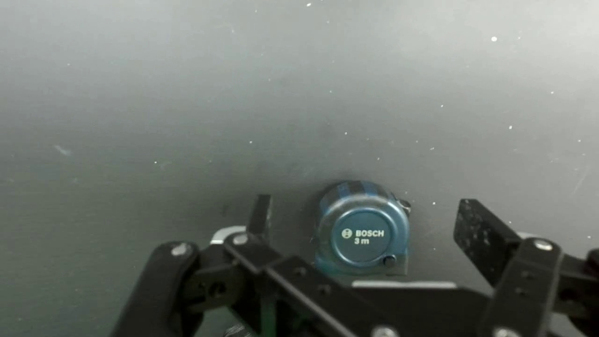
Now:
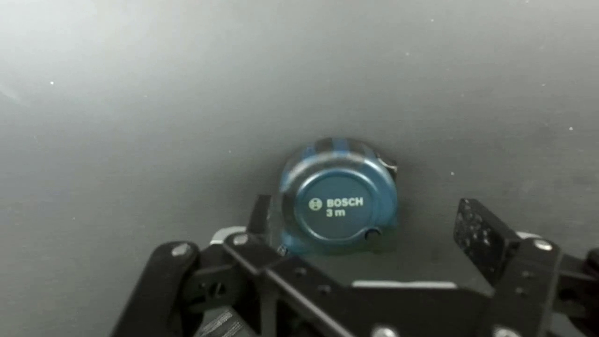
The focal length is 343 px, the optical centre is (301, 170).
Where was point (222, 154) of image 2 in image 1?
[58, 63]
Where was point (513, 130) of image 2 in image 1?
[303, 120]
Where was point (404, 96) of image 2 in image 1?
[223, 64]
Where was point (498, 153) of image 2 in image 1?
[288, 136]
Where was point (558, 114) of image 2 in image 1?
[338, 118]
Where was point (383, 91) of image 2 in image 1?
[206, 55]
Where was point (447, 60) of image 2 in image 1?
[261, 46]
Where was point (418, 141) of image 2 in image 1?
[227, 105]
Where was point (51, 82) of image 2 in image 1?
out of view
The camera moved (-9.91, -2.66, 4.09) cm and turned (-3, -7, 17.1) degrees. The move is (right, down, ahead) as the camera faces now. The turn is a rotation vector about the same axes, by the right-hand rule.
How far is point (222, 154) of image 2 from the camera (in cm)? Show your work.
Same point in image 1: (58, 63)
Lens distortion: small
With the camera's turn undone = (58, 63) rotated by (3, 7, -17.1) degrees = (92, 118)
Disparity in x = 92 - 222 = -130 px
Pixels from centre = 92 - 301 = -209 px
Depth = (focal length · move right - pixels from centre · move ahead) / disparity = (343 · (-9.91) - (-209) · 4.09) / (-130) = (-3399.13 - (-854.81)) / (-130) = -2544.32 / (-130) = 19.6 cm
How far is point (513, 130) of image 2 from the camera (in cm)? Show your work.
Same point in image 1: (303, 120)
Lens distortion: small
With the camera's turn undone = (303, 120) rotated by (3, 7, -17.1) degrees = (327, 97)
Disparity in x = 327 - 513 = -186 px
Pixels from centre = 327 - 301 = 26 px
Depth = (focal length · move right - pixels from centre · move ahead) / disparity = (343 · (-9.91) - 26 · 4.09) / (-186) = (-3399.13 - 106.34) / (-186) = -3505.47 / (-186) = 18.8 cm
